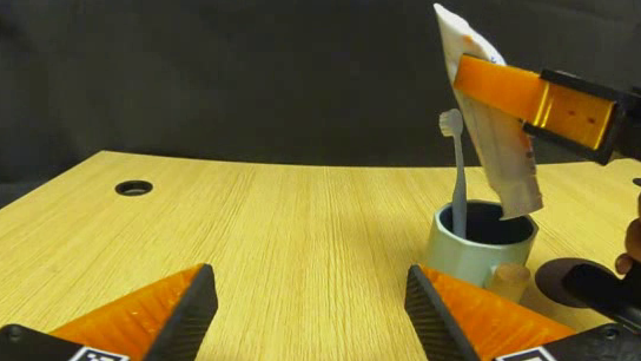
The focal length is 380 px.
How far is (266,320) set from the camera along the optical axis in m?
0.308

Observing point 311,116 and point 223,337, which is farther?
point 311,116

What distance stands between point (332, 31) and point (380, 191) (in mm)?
291

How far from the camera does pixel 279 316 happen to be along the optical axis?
313 millimetres

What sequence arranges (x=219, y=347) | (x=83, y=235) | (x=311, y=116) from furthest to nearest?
(x=311, y=116) > (x=83, y=235) > (x=219, y=347)

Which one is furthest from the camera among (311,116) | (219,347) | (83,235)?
(311,116)

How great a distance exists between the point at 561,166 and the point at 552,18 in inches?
13.31

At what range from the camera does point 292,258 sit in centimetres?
40.3

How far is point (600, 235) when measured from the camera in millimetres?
417

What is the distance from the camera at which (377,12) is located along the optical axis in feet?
1.698

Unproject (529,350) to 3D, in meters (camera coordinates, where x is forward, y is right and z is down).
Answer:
(0.080, 0.054, 0.055)

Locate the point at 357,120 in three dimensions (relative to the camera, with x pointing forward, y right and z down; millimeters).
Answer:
(619, 62, -112)

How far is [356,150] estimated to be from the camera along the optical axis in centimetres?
64.9

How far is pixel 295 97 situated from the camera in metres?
0.596

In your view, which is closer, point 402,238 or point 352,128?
point 402,238

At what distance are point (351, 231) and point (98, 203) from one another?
354 mm

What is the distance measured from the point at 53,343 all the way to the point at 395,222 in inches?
17.50

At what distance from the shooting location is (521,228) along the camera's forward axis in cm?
28.5

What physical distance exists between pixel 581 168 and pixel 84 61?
39.46 inches

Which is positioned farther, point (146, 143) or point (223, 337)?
point (146, 143)

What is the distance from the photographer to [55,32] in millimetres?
509

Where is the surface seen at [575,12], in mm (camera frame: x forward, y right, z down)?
(501, 471, -313)

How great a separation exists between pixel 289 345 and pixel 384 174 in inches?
16.47
